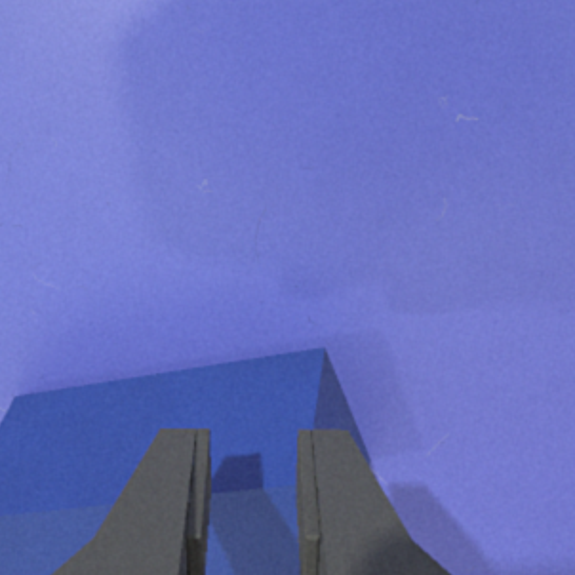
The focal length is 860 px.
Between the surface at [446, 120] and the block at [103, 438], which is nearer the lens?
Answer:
The surface at [446, 120].
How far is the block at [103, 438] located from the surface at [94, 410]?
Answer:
0.4 inches.
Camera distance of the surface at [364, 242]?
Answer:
6.8 inches.
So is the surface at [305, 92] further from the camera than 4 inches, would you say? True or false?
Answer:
True.
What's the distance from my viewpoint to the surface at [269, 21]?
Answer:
5.7 inches.
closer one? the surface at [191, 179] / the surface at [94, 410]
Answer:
The surface at [191, 179].
